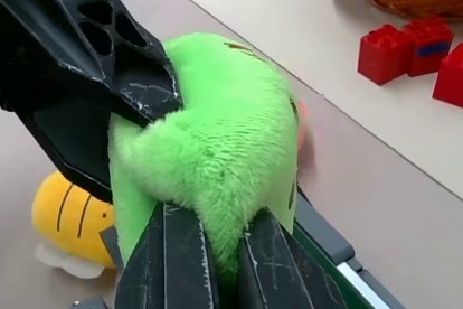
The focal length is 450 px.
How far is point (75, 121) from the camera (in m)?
0.130
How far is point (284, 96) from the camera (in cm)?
9.8
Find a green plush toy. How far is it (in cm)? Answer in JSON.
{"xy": [219, 158], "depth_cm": 8.2}
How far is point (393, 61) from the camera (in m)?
0.378
